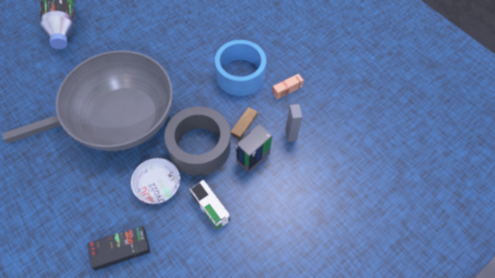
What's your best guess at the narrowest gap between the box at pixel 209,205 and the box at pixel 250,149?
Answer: 7.0 cm
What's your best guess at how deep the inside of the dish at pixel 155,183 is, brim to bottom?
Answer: 1.7 cm
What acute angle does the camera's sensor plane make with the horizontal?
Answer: 28°
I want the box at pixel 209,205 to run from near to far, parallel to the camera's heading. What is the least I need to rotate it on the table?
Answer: 38°
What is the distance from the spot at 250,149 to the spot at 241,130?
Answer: 8.9 cm
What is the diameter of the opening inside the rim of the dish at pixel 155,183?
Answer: 7.6 cm
